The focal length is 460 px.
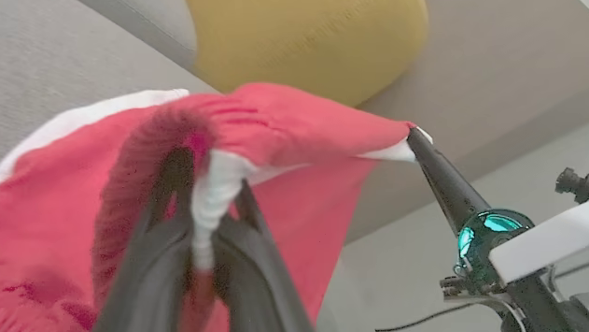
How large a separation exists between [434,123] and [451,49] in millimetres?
149

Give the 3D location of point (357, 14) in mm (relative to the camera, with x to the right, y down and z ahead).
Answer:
(92, -224, 689)

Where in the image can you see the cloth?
[39,255]

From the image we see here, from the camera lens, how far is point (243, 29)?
711 millimetres

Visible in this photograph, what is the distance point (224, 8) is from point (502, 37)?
51.0 cm

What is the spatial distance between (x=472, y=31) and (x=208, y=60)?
503 millimetres

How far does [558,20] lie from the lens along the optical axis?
86.3 centimetres

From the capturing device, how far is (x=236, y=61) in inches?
28.42

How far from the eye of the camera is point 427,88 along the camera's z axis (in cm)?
91.7

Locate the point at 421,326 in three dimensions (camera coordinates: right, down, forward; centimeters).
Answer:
(26.8, 34.8, 110.0)

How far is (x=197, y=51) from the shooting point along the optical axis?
71.1 cm

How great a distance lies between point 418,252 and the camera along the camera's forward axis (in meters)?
1.134

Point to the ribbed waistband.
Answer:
(121, 189)

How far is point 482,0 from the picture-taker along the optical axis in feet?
2.986

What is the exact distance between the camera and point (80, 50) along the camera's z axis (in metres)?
0.309

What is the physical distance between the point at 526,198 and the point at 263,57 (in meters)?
0.657

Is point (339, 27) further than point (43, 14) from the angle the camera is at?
Yes
